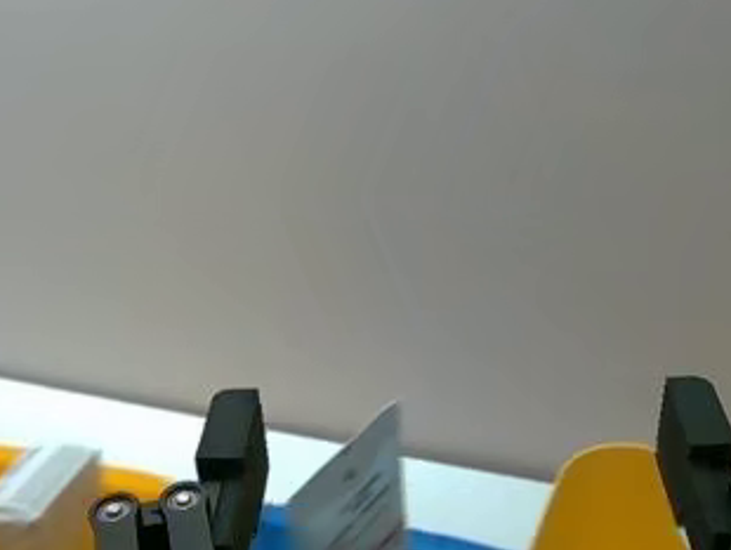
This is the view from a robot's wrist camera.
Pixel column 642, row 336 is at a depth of 52.9 cm.
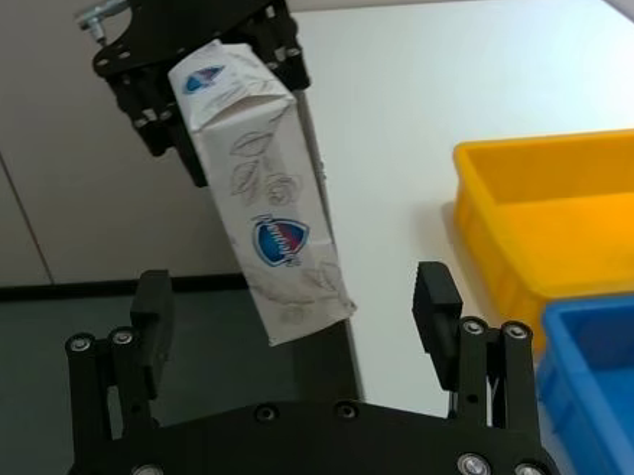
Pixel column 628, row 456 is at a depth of 30.7 cm.
